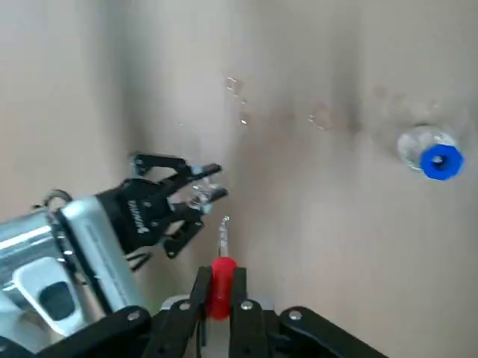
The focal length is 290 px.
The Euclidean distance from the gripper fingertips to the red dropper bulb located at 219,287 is 1.4 centimetres.
